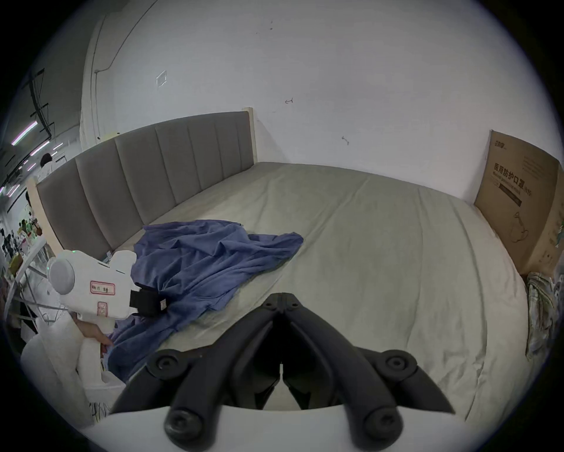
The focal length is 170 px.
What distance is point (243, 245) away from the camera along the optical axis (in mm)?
343

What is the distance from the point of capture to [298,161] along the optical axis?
995 millimetres

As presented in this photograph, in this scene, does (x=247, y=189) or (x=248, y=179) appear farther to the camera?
(x=248, y=179)

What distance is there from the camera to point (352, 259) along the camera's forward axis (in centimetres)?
33.2

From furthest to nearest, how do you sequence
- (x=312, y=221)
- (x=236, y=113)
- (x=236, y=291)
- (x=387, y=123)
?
(x=236, y=113) > (x=387, y=123) > (x=312, y=221) > (x=236, y=291)

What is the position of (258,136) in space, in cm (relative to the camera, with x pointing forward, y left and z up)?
(100.4, 15.9, 59.8)

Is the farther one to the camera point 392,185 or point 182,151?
point 392,185

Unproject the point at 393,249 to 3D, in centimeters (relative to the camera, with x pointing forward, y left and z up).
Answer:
(34.2, -27.0, -5.6)

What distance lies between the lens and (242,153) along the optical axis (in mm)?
925

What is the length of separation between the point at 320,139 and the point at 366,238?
71.4cm

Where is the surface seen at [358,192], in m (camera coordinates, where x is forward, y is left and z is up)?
(0.605, -0.300, 0.132)

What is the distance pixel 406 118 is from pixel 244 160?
3.159ft

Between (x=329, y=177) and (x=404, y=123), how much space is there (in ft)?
1.715

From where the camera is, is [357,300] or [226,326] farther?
[357,300]

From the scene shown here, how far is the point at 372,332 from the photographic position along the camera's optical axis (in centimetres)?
20.2

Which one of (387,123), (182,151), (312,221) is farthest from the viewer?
(387,123)

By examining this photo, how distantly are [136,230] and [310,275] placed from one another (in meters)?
0.616

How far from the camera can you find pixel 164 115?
46.54 inches

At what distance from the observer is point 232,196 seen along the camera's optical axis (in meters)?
0.628

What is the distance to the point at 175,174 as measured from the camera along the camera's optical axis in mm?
575

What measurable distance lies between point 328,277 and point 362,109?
862 millimetres

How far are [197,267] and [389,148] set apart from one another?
3.251 ft

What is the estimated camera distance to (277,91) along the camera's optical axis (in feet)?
2.557
